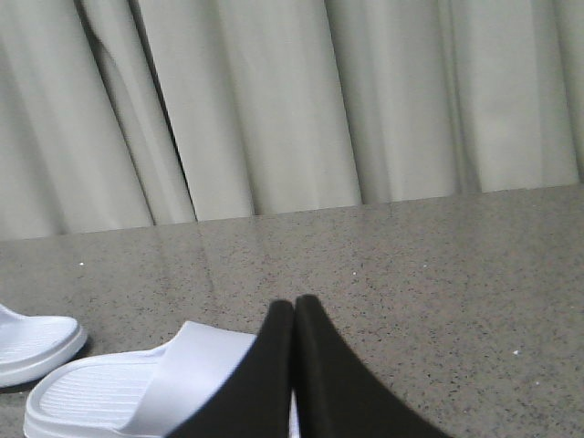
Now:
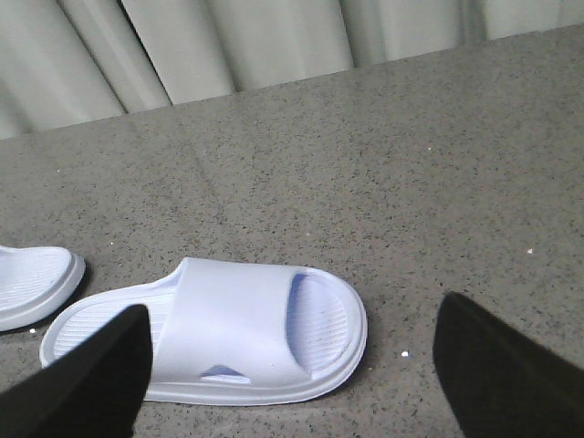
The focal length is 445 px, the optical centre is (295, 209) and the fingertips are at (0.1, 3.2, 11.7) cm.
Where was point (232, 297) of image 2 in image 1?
[223, 355]
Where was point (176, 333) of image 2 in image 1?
[162, 385]
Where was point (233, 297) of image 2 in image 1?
[224, 354]
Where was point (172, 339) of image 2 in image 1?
[157, 391]
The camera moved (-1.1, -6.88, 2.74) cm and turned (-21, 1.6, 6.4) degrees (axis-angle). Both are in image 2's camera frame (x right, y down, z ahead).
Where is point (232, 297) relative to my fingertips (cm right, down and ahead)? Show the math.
Same point in image 1: (223, 355)
Lens distortion: small
With the camera's turn undone = (223, 355) rotated by (21, -1.6, -6.4) degrees = (221, 195)
Disparity in y = 195 − 297 = -102 px
Pixels from centre = 195 − 209 = -14 px
Depth = (focal length × move down − pixels from centre × move ahead) / disparity = (445 × (-6.88) − (-14) × 2.74) / (-102) = (-3061.6 − (-38.36)) / (-102) = -3023.24 / (-102) = 29.6 cm
Right of the camera = (x − centre x) × depth / focal length = (232 − 295) × 29.6 / 445 = -4.2 cm
Down from the camera = (y − centre y) × depth / focal length = (297 − 209) × 29.6 / 445 = 5.9 cm
From the fingertips = (right, down, depth) − fingertips = (-4.2, 5.9, 29.6) − (0.1, 3.2, 11.7) = (-4.3, 2.7, 17.9) cm
Would closing now pinch that exact spot? no
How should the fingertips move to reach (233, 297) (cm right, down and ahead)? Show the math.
Same point in image 1: (224, 354)
Lens distortion: small
With the camera's turn undone = (224, 354) rotated by (21, -1.6, -6.4) degrees = (222, 194)
Disparity in y = 194 − 297 = -103 px
Pixels from centre = 194 − 209 = -15 px
Depth = (focal length × move down − pixels from centre × move ahead) / disparity = (445 × (-6.88) − (-15) × 2.74) / (-103) = (-3061.6 − (-41.1)) / (-103) = -3020.5 / (-103) = 29.3 cm
Right of the camera = (x − centre x) × depth / focal length = (233 − 295) × 29.3 / 445 = -4.1 cm
Down from the camera = (y − centre y) × depth / focal length = (297 − 209) × 29.3 / 445 = 5.8 cm
From the fingertips = (right, down, depth) − fingertips = (-4.1, 5.8, 29.3) − (0.1, 3.2, 11.7) = (-4.2, 2.6, 17.6) cm
Would closing now pinch that exact spot? no
